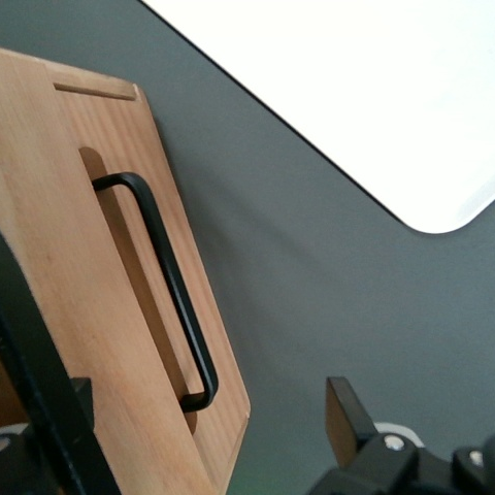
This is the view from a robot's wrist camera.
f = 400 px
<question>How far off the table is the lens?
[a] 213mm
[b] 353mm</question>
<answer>[b]</answer>
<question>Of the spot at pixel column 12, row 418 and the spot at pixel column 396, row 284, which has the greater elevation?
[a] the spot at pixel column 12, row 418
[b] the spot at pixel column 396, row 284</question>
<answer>[a]</answer>
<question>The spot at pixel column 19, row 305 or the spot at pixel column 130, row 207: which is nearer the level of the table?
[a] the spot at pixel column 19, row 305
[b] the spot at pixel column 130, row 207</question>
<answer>[b]</answer>
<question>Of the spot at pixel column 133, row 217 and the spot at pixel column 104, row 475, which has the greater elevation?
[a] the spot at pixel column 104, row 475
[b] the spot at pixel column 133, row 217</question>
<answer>[a]</answer>
